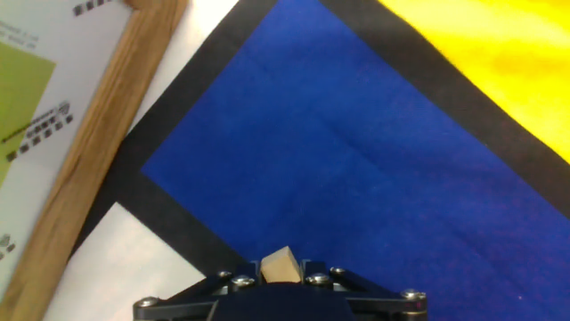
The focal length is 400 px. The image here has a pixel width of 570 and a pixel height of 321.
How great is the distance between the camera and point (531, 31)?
261 millimetres

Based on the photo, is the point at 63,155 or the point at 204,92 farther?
the point at 204,92

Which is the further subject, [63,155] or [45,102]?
[63,155]

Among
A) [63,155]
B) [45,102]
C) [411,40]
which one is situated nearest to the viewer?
[45,102]

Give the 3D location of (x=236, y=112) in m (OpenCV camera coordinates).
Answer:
(-0.034, -0.029, 0.267)

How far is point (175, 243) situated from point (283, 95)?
0.404 ft

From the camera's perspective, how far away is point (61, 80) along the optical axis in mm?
213

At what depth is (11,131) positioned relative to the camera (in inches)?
7.85

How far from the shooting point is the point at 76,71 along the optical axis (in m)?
0.219

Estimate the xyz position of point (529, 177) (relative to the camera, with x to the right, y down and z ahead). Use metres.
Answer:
(0.159, 0.014, 0.267)

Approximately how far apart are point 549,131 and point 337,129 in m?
0.139

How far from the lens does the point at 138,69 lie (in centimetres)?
25.0

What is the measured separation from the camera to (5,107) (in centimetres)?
19.1

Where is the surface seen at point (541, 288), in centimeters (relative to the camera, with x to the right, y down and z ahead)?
(17.0, 8.8, 27.0)

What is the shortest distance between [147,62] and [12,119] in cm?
8.3

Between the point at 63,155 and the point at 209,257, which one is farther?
the point at 209,257

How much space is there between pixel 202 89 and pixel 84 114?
0.237 feet

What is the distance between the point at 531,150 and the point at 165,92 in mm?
244

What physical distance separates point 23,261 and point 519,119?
324mm

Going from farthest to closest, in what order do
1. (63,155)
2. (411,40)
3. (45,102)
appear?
(411,40) → (63,155) → (45,102)

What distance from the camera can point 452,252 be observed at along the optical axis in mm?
270

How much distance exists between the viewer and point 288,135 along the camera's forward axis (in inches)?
10.53

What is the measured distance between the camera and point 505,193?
26.7 centimetres
